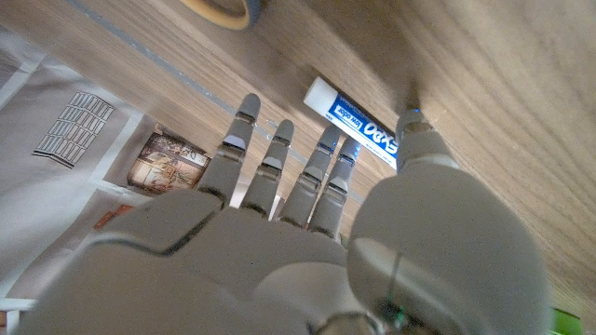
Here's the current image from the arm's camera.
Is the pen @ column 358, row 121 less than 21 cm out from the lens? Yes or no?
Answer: yes
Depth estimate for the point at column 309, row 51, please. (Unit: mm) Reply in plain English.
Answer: The estimated depth of the point at column 309, row 51 from the camera is 129 mm.
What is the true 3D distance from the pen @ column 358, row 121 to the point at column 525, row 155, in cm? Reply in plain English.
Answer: Between the pen @ column 358, row 121 and the point at column 525, row 155, the distance is 10.0 cm.
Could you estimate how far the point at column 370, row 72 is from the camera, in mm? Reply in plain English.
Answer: In this image, the depth of the point at column 370, row 72 is roughly 123 mm.
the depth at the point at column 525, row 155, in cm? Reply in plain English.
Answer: The range from the camera to the point at column 525, row 155 is 12.4 cm.
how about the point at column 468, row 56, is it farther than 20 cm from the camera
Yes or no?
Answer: no
